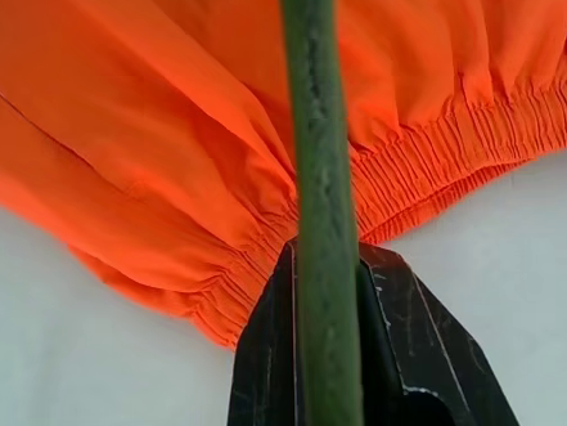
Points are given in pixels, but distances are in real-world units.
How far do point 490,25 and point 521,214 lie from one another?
81 mm

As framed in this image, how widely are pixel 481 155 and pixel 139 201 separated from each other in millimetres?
129

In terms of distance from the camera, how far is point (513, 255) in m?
0.22

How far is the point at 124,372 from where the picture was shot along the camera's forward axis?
0.20 m

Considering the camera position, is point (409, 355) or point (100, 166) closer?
point (409, 355)

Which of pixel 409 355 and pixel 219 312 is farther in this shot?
pixel 219 312

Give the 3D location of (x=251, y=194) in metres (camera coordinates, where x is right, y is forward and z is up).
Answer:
(-0.012, 0.186, 0.007)

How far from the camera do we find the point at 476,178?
209 mm

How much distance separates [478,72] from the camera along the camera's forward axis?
19.9cm

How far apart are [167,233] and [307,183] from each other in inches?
4.51

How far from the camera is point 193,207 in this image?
0.587 ft

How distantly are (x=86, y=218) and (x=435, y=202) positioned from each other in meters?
0.13

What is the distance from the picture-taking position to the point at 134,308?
0.20 m

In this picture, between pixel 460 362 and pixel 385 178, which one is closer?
pixel 460 362

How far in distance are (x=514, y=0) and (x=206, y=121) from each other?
0.13 metres

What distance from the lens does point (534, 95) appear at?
203 mm

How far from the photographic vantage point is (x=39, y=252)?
195 mm

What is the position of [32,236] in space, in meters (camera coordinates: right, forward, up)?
(-0.095, 0.196, -0.009)

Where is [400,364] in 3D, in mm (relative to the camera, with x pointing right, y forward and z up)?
(14, 60, -18)

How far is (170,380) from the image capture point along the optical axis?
0.20 meters

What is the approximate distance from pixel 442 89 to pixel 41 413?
0.651ft
